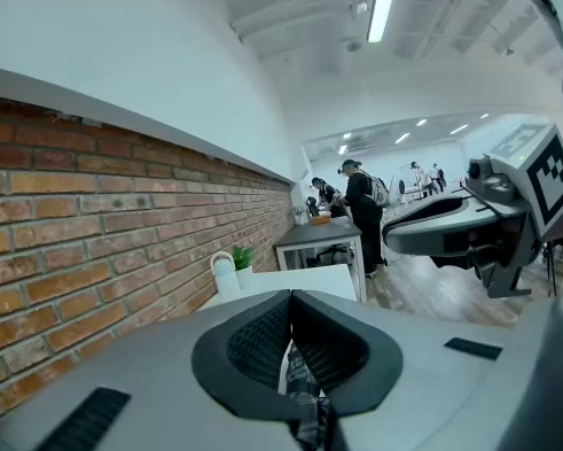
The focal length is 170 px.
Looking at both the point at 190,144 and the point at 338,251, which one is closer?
the point at 190,144

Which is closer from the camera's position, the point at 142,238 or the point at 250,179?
the point at 142,238

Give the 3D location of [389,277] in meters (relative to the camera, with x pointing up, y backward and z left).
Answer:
(-0.646, -1.850, -1.281)

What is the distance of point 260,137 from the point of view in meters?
1.387

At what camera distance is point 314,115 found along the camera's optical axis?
261.0 centimetres

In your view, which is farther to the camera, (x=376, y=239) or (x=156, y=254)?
(x=376, y=239)

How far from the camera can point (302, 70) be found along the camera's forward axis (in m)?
2.228

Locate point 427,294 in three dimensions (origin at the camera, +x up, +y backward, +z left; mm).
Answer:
(-691, -1304, -1365)

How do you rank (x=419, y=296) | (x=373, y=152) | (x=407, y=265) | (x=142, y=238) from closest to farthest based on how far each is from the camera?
(x=142, y=238)
(x=419, y=296)
(x=407, y=265)
(x=373, y=152)

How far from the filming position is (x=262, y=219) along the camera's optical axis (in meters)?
1.513

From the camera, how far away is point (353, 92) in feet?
7.655

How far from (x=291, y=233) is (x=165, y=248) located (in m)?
1.587

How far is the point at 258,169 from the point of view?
1.374 meters

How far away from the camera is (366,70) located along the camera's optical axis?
2141 mm

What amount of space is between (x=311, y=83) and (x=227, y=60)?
7.372ft

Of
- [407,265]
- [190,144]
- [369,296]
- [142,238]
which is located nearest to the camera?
[142,238]

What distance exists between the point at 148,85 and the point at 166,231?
0.519 meters

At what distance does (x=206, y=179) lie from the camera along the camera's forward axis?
0.871 meters

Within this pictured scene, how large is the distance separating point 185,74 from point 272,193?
4.704ft

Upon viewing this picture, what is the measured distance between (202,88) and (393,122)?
10.086 ft

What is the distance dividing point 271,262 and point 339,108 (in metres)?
2.736

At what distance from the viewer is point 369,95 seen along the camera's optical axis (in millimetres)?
2281

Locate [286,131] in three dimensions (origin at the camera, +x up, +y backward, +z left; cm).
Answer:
(160.9, -269.8, -6.9)
